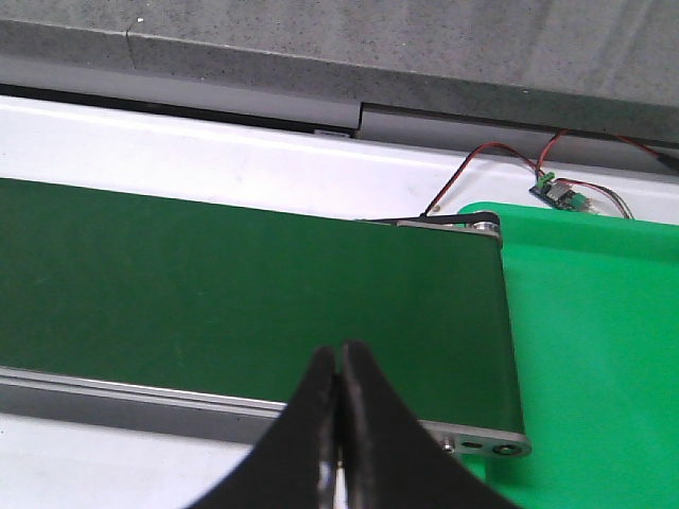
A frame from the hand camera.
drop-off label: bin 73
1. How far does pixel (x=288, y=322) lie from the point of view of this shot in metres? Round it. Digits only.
0.33
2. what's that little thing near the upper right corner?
it's a small green circuit board with red and black wires attached.
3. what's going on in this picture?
a dark gripper reaches in from the bottom over a white surface, where a long dark green, belt-like platform with metal edges sits beside a bright green area and a small wired circuit board.
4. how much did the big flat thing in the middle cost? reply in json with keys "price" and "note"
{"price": null, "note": "can't tell the price from the photo"}
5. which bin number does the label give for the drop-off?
bin 73
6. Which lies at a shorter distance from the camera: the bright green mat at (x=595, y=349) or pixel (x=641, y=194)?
bright green mat at (x=595, y=349)
